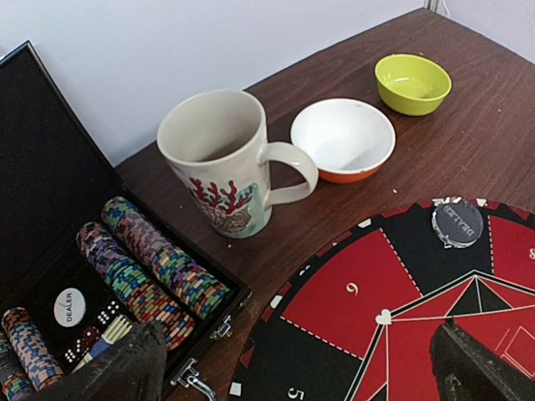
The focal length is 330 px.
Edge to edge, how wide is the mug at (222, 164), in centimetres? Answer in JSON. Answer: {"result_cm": 8.1}
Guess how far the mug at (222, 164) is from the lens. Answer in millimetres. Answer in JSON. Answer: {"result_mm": 238}
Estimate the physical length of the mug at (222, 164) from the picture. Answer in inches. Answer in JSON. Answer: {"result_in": 5.1}
